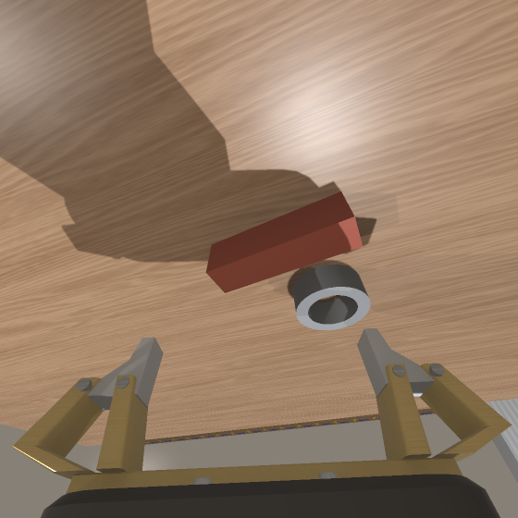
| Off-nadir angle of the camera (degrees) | 43 |
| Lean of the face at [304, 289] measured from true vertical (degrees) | 0 |
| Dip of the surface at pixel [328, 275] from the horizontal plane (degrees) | 90 |
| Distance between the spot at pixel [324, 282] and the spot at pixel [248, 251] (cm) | 5.4 |
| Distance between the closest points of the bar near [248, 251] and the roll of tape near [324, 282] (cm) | 2.7 |
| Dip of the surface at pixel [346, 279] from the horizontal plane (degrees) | 90 |
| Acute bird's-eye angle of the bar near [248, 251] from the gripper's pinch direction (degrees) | 25 |
